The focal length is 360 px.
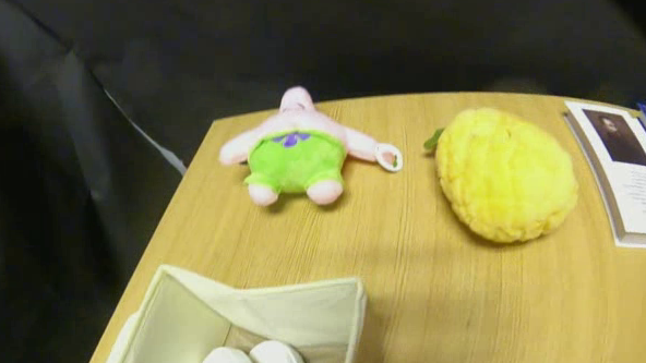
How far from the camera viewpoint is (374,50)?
2.480 feet

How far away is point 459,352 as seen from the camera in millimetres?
343

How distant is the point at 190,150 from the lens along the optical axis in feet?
3.926

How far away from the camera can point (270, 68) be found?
86.5 centimetres

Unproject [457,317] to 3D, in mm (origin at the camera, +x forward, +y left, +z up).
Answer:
(376, -172, -164)

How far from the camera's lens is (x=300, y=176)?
0.536 m

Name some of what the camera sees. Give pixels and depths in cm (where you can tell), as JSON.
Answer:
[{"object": "light wooden counter", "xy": [464, 337], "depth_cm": 35.6}, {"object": "bumpy yellow plush fruit", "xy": [505, 173]}, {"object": "open booklet", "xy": [639, 173]}, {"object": "pink-and-green plush toy", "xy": [301, 149], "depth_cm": 53.2}, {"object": "open cream fabric storage box", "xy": [180, 337], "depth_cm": 31.6}]

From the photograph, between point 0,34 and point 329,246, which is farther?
point 0,34

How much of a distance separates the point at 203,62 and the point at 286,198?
0.538 m

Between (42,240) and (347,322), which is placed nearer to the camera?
(347,322)

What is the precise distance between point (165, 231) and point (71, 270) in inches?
17.77

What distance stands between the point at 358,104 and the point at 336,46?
0.524 ft

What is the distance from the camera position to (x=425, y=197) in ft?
1.731

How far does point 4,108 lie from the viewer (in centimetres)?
67.3

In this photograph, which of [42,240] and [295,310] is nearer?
[295,310]

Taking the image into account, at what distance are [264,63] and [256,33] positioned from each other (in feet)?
0.320

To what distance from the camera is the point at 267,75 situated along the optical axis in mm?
889

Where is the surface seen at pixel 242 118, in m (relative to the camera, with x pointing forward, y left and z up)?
(0.898, 0.194, 0.189)
